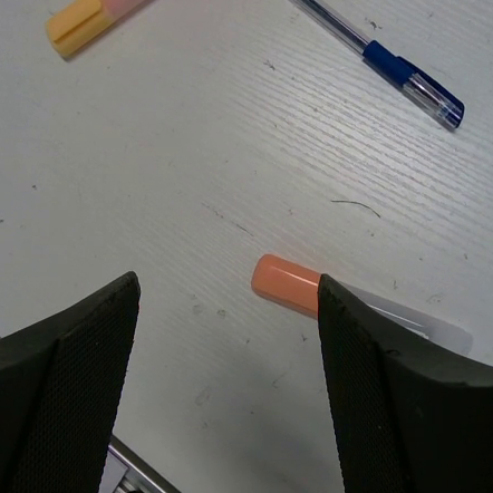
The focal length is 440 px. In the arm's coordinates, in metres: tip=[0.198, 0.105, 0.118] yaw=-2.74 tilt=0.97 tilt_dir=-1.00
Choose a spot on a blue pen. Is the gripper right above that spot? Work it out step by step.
Blue pen: at (435, 99)
Where the gripper would land: (276, 275)
Gap right in the image ≈ 0.085 m
Gap up in the image ≈ 0.093 m
Image right, in the arm's axes = (cos(yaw), sin(yaw)) = (cos(-2.74), sin(-2.74)) = (-0.920, -0.391)
Image up, in the arm's axes = (-sin(yaw), cos(yaw)) = (0.391, -0.920)
Move = gap right × image right + gap up × image up = 0.085 × (-0.920, -0.391) + 0.093 × (0.391, -0.920) = (-0.042, -0.119) m
New position = tip + move = (0.198, 0.105) + (-0.042, -0.119) = (0.156, -0.014) m
Length of the move = √((-0.042)² + (-0.119)²) = 0.126 m
Lined up (within 0.02 m)? 0.126 ≥ 0.02, so no
